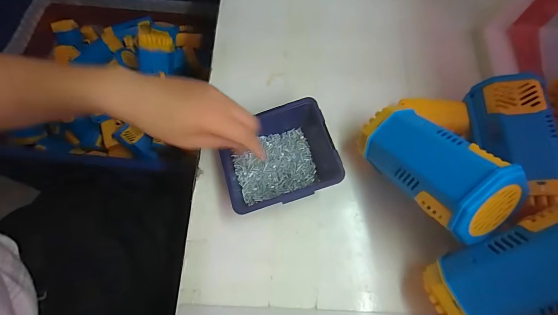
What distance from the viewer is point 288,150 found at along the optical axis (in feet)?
1.241

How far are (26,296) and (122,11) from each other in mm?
1045

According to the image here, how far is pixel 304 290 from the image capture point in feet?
1.084

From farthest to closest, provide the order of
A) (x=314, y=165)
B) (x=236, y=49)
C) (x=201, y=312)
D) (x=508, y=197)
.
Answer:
(x=236, y=49), (x=314, y=165), (x=201, y=312), (x=508, y=197)

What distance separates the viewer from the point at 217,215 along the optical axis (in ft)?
1.182

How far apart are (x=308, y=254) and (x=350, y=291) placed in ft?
0.195

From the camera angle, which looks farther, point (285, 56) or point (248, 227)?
point (285, 56)

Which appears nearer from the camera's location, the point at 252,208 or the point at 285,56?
the point at 252,208

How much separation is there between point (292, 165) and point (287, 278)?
0.130 m

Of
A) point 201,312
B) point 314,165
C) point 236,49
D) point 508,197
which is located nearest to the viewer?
point 508,197

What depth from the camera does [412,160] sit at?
0.294 metres

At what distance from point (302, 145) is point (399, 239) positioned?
157 mm

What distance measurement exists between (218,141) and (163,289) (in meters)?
0.232

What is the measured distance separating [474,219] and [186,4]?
1051 millimetres

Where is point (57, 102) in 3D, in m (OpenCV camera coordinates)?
(-0.189, -0.047, 0.259)

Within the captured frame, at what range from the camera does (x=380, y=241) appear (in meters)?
0.348

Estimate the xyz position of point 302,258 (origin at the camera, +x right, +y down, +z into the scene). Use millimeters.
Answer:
(26, 114, 343)

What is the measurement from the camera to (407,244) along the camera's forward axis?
0.347 meters

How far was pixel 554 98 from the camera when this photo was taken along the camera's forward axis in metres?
0.370

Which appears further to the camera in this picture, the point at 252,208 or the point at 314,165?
the point at 314,165

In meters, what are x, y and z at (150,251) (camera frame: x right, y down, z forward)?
(-0.174, 0.127, 0.410)

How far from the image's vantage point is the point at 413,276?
0.338 meters

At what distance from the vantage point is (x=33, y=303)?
0.296 meters
